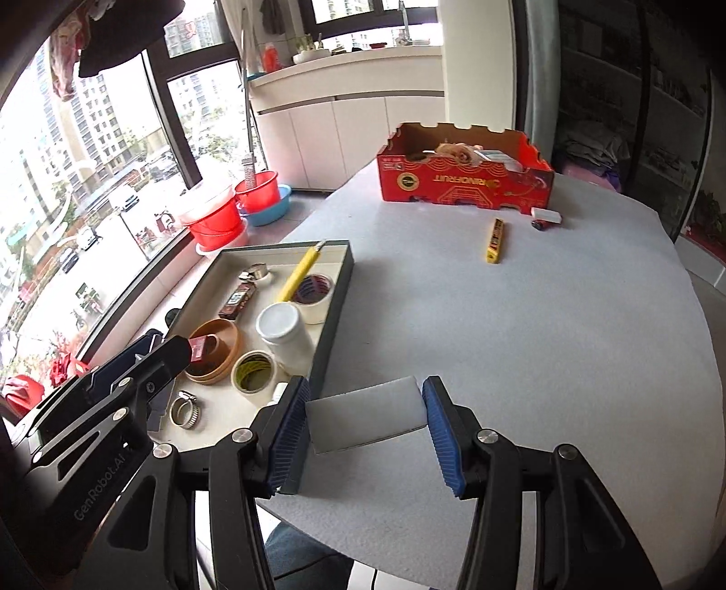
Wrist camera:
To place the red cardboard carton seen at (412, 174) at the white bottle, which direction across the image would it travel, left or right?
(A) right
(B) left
(B)
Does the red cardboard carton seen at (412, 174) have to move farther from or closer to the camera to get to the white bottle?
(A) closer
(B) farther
(A)
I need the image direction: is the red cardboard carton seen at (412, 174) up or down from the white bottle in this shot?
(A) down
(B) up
(B)
